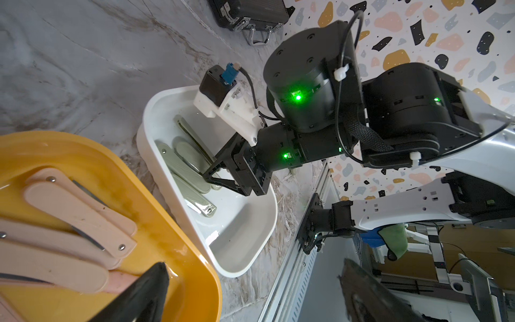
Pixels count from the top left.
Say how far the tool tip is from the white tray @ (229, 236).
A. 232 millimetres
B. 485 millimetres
A
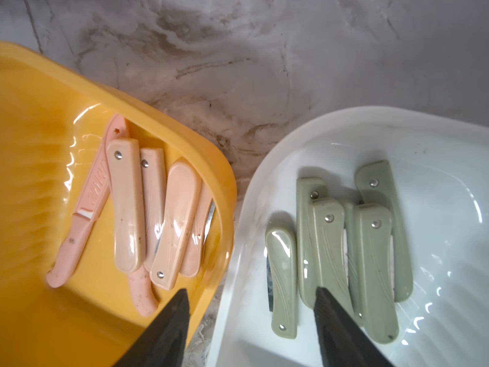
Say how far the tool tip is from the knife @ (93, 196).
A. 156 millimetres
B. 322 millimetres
A
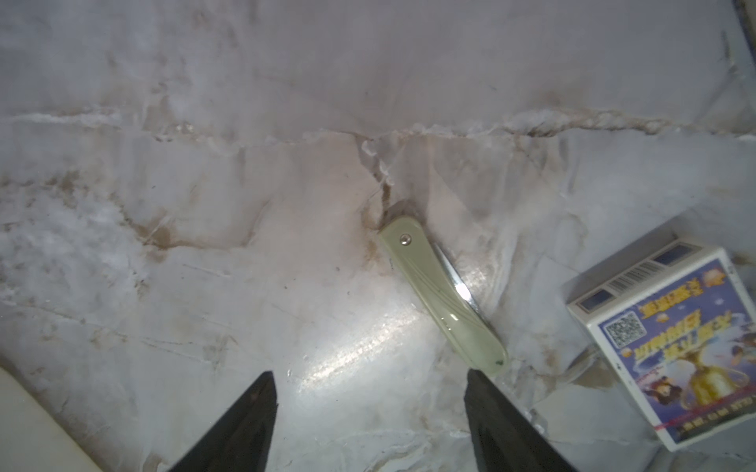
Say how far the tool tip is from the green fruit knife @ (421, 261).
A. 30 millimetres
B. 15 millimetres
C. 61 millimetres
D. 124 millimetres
C
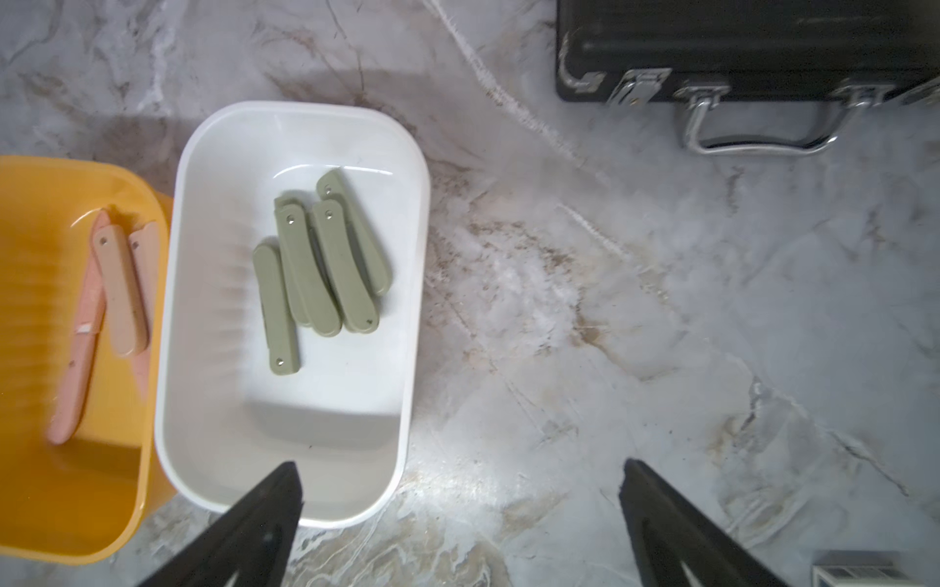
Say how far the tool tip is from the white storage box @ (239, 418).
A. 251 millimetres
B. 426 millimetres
A
